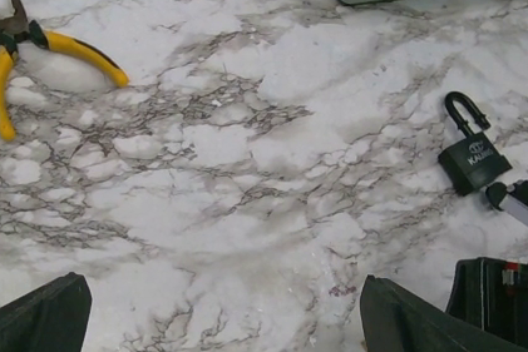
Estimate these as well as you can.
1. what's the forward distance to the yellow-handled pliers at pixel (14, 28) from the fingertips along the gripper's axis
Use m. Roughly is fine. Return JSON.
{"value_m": 0.31}
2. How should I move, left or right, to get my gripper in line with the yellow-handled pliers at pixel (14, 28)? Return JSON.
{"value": "left"}
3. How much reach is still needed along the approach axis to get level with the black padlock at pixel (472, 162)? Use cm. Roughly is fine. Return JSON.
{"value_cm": 26}
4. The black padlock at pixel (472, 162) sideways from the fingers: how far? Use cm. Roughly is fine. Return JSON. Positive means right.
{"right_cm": 22}
